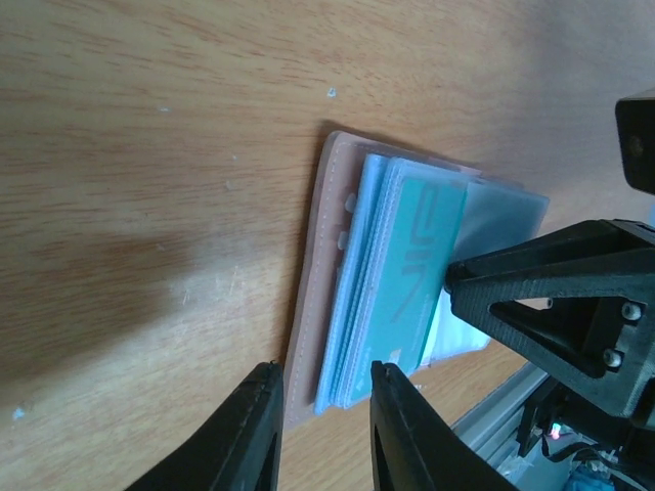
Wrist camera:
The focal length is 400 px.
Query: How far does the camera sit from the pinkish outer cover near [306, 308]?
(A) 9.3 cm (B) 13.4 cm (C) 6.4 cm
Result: (B)
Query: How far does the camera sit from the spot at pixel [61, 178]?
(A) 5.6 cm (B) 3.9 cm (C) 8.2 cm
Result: (C)
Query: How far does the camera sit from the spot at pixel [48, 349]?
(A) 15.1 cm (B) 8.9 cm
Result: (B)
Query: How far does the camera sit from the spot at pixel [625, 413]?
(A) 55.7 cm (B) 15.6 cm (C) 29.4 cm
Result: (B)
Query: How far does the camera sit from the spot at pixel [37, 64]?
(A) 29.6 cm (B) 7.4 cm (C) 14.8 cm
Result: (B)
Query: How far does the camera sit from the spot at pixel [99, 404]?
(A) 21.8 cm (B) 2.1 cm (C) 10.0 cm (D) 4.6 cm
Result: (C)
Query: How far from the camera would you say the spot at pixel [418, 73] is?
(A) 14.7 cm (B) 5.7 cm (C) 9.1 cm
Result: (A)
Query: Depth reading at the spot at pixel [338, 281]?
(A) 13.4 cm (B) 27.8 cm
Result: (A)
